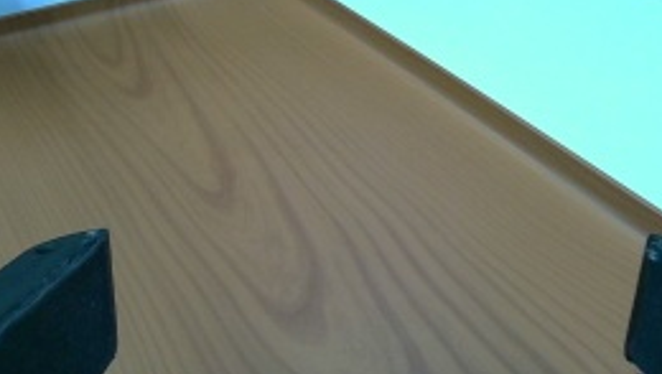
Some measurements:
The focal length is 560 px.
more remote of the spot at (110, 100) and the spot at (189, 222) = spot at (110, 100)
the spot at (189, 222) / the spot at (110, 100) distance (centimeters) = 10.8
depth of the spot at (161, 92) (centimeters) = 30.4
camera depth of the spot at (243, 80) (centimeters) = 31.6
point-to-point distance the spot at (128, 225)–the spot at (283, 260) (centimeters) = 6.9
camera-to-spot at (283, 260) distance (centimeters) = 21.8
